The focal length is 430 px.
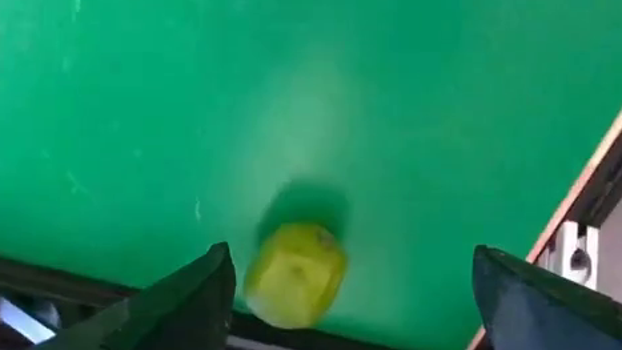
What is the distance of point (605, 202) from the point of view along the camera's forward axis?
0.207m

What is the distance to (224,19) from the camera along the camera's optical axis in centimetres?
17.3

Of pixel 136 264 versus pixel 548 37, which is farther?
pixel 136 264

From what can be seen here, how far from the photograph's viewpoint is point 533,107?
18.5 cm

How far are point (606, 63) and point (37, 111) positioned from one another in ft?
0.804

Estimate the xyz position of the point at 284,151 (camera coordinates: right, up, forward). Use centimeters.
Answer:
(-1.2, 1.1, 20.2)

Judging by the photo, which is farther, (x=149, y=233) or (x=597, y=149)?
(x=149, y=233)

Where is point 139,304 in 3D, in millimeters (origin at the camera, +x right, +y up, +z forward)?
(-29, -22, 73)

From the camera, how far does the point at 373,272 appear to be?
232 mm

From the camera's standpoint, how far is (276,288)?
183 millimetres

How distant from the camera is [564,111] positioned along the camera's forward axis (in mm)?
185

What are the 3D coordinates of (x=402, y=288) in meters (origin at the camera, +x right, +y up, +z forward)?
(0.051, -0.062, 0.235)

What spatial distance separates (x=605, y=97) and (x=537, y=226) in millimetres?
68

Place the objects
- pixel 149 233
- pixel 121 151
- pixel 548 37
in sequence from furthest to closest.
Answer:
pixel 149 233, pixel 121 151, pixel 548 37

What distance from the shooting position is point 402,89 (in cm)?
18.4

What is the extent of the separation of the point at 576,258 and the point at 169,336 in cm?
21.1

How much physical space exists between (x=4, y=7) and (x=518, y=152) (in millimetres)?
225

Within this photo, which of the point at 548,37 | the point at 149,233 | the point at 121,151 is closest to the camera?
the point at 548,37

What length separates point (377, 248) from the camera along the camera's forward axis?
0.736ft

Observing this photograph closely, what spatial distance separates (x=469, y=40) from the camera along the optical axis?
17.5cm

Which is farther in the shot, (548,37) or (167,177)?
(167,177)

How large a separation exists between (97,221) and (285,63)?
12.8 centimetres

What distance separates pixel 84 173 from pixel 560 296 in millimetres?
205
